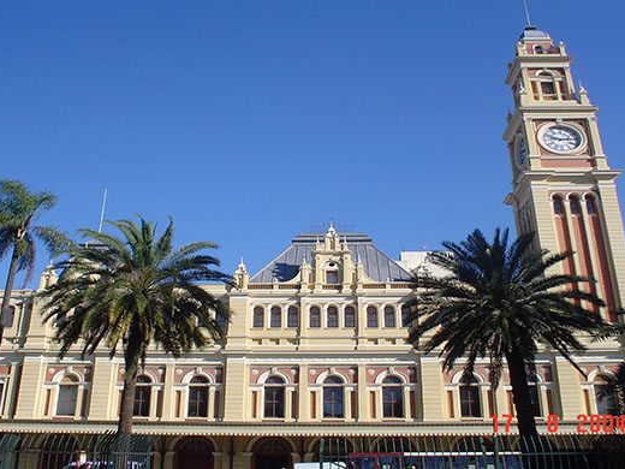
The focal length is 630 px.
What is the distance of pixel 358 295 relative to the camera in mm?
39376

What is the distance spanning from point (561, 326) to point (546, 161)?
2036cm

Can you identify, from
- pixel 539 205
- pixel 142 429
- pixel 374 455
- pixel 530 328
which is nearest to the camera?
pixel 374 455

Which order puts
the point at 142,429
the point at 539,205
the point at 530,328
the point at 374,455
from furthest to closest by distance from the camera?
the point at 539,205
the point at 142,429
the point at 530,328
the point at 374,455

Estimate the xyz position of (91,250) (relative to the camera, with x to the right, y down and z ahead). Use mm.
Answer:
(-9047, 669, 25373)

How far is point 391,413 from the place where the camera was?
3682cm

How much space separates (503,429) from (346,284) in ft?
40.2

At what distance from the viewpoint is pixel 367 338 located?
126 ft

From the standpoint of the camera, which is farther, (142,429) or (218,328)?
(142,429)

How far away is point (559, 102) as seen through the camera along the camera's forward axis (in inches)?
1815

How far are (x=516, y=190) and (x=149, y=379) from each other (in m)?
28.6

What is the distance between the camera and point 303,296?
39.5 m

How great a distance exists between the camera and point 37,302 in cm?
3948

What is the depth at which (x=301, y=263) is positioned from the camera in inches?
1683

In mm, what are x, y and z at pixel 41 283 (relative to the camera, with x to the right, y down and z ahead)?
(-17912, 3223, 40745)

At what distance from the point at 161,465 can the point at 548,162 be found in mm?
32044

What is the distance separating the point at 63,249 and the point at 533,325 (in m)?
19.8

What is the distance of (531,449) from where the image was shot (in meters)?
25.3

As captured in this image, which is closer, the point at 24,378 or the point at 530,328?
the point at 530,328

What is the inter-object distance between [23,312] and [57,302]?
1714cm

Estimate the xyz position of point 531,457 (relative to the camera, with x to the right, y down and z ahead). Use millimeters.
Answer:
(8397, 8554, 24440)

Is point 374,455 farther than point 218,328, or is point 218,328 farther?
point 218,328

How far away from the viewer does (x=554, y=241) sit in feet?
135
